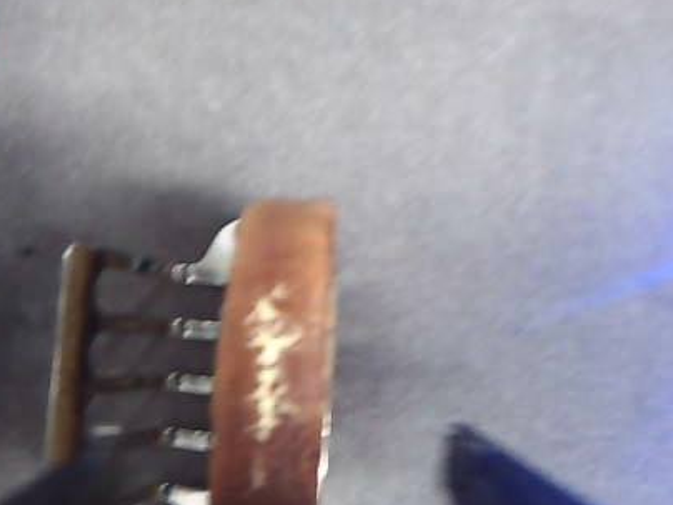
Which lies at the greater depth: the spot at (522, 192) or the spot at (319, 277)?
Answer:
That's the spot at (522, 192).
Camera distance of the spot at (455, 397)? (in cm)
Answer:
Depth: 25.3 centimetres.
the camera and the spot at (112, 109) less than 40 centimetres apart?
Answer:
Yes.
distance camera the spot at (468, 107)
(in cm)
Answer:
26.4 centimetres from the camera.
Report the point-to-point distance between the spot at (468, 107) and the spot at (112, 109). (in cm)
Answer:
Around 12.6 centimetres, point to point.
How far away does the spot at (475, 255) sit from the point where this was shot? (in cm)
Answer:
Close to 25.8 centimetres.
How far into the scene is the spot at (582, 219), counting from the camera? (in cm)
Answer:
Approximately 25.6 centimetres.
